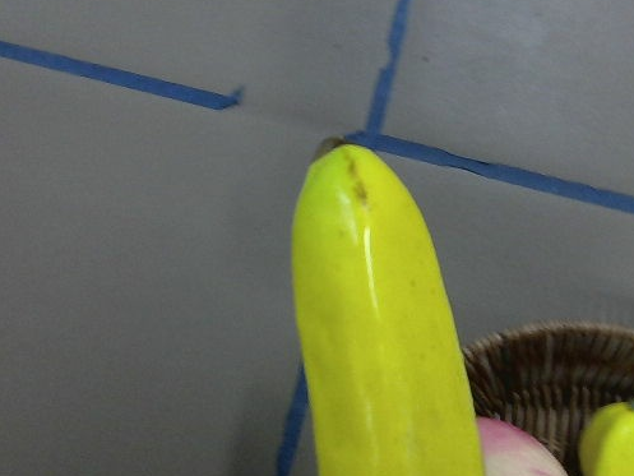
- Is the point at <625, 260> nearer the camera than the point at <132, 22>, or is it the reverse?
- The point at <625, 260>.
- How far into the scene is the point at <83, 134>, counting from the camera?
- Roughly 14.8 inches.
- So how far away from us is the point at <13, 212> in this picture?
- Roughly 14.8 inches.
- Estimate the distance between the camera and the point at <572, 209>.
- Roughly 13.3 inches.
- What's the z-distance of the point at <221, 294> from the camera?
- Roughly 14.0 inches.
- How far does the camera sit from the point at <185, 212>?
- Roughly 14.3 inches.
